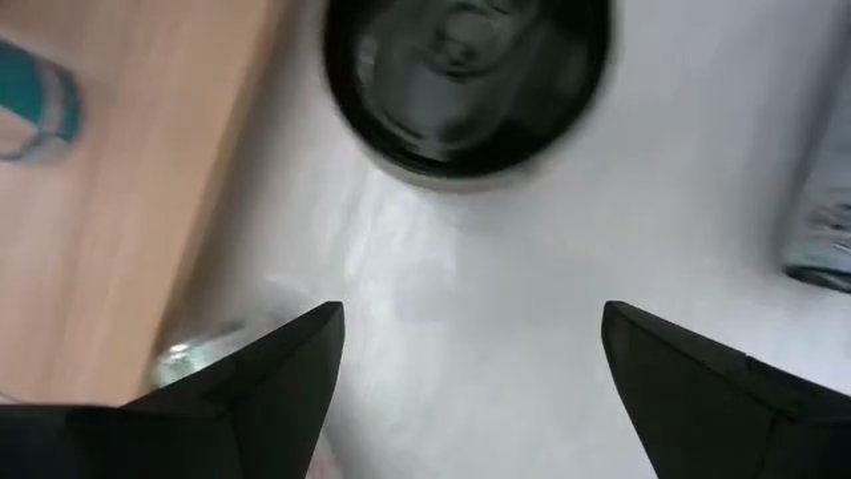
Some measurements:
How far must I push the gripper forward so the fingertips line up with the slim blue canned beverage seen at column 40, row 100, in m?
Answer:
About 0.101 meters.
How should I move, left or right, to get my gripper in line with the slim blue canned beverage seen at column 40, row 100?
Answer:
Left.
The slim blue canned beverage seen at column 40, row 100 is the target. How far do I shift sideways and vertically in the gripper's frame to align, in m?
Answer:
0.182 meters to the left, 0.051 meters up.
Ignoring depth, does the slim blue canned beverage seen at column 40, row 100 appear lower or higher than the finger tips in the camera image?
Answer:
Higher.
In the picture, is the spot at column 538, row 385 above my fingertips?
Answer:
No.
